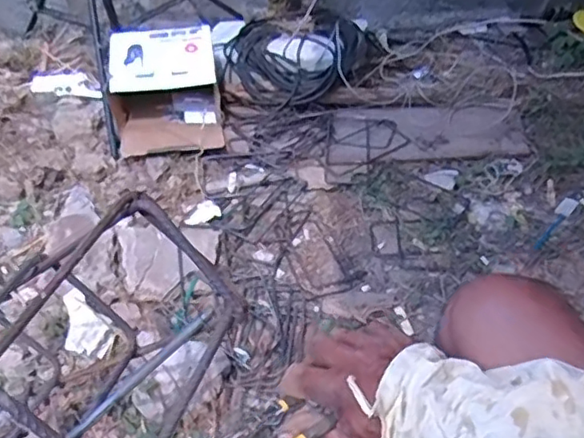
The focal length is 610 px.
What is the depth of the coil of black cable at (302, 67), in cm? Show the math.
Opposite edges: (221, 67), (366, 51)
Real size ≈ 34.5 cm
Size in pixels = √((366 - 221)² + (67 - 51)²) = 146 px
Depth = focal length × real size / size in pixels = 610 × 34.5 / 146 = 144.1 cm
